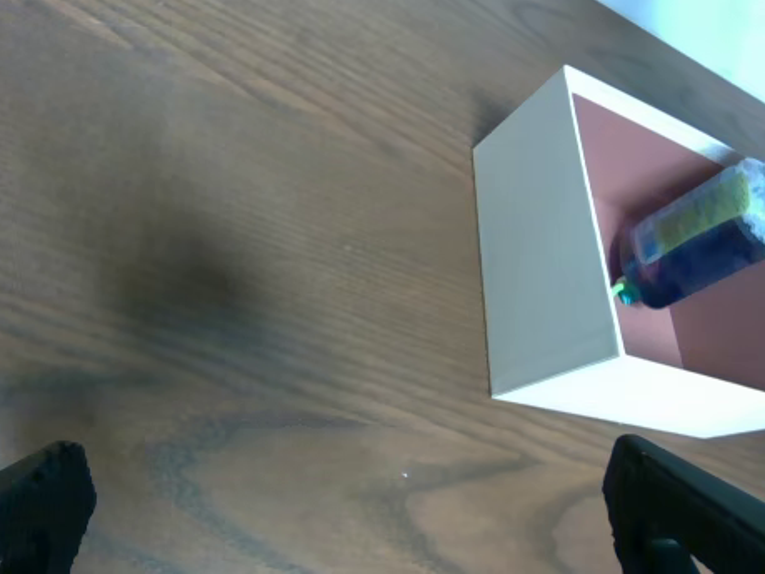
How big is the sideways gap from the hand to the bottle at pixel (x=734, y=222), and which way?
About 26.0 cm to the right.

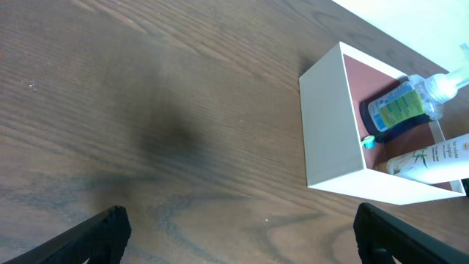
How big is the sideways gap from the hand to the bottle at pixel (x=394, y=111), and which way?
About 25.2 cm to the right.

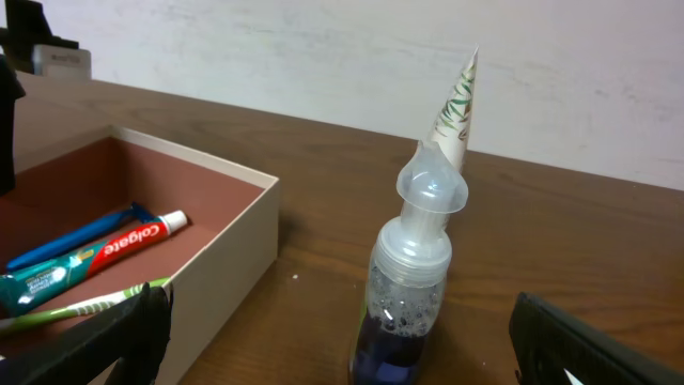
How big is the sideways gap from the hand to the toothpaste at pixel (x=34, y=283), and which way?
About 23.6 cm to the left.

